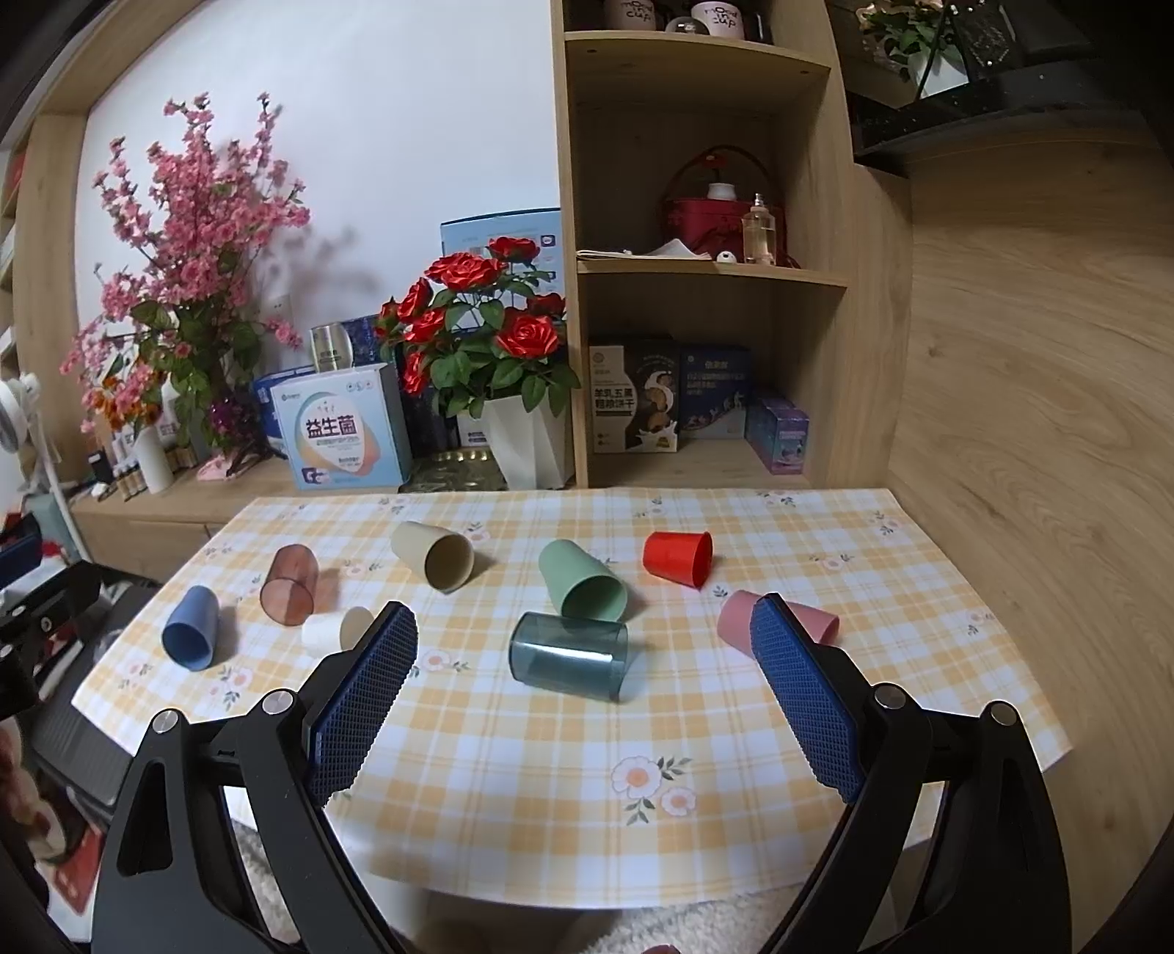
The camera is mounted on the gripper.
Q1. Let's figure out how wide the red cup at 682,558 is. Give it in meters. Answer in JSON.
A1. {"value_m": 0.056}

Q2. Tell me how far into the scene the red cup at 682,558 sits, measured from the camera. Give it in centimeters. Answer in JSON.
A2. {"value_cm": 47.9}

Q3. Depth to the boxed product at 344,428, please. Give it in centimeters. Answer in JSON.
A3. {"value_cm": 78.9}

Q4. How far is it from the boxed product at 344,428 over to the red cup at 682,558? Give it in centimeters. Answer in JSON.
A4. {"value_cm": 67.1}

